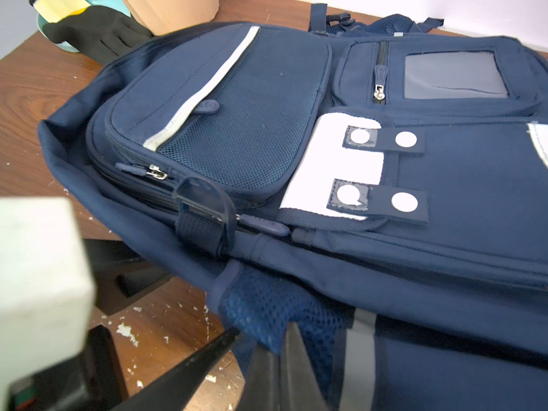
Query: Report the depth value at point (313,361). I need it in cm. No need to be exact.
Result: Approximately 9 cm.
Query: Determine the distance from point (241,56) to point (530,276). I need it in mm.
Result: Estimated: 253 mm.
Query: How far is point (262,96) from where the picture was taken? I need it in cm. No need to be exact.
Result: Looks like 20 cm.
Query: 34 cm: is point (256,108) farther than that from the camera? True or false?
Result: false
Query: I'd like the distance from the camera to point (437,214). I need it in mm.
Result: 150 mm from the camera.
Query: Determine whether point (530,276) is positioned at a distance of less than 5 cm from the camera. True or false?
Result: false
